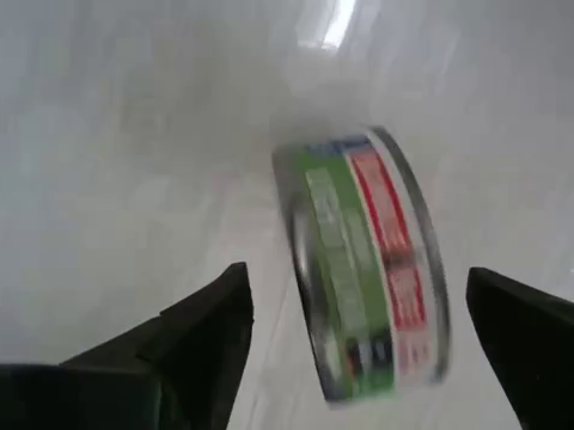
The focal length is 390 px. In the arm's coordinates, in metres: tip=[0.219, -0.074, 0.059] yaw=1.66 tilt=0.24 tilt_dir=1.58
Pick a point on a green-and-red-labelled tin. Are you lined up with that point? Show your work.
Green-and-red-labelled tin: pixel (361, 263)
Spot straight below the gripper: (369, 282)
Error right in the picture ≈ -0.008 m
Error up in the picture ≈ 0.015 m
Picture right, in the arm's axes = (cos(yaw), sin(yaw)) = (cos(1.66), sin(1.66)) = (-0.089, 0.996)
Picture up, in the arm's axes = (-sin(yaw), cos(yaw)) = (-0.996, -0.089)
Move = error right · picture right + error up · picture up = -0.008 · (-0.089, 0.996) + 0.015 · (-0.996, -0.089) = (-0.014, -0.009) m
Target = tip + move = (0.219, -0.074) + (-0.014, -0.009) = (0.205, -0.083) m
Length of the move = √((-0.014)² + (-0.009)²) = 0.017 m
Lined up (within 0.02 m)? 0.017 < 0.02, so yes
